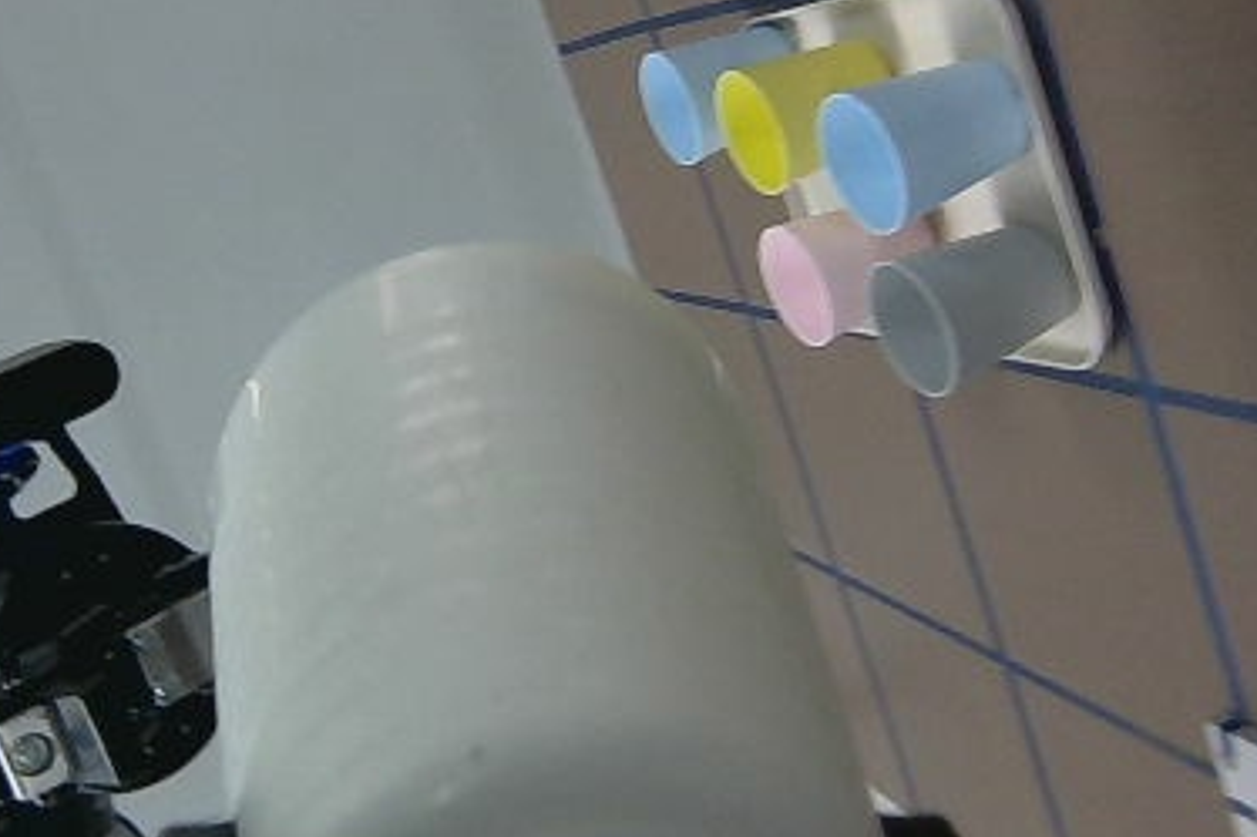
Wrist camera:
Query: Estimate the actual length of the IKEA cup at (909, 142). (Unit: mm) No need to be exact. Tell me briefly.
Result: In real life, the IKEA cup at (909, 142) is about 101 millimetres long.
Query: How much jaw opening does the IKEA cup at (909, 142) require? (Unit: mm) No need to be exact. Tell me briefly.
Result: A grasp on the IKEA cup at (909, 142) requires a jaw opening of about 64 millimetres.
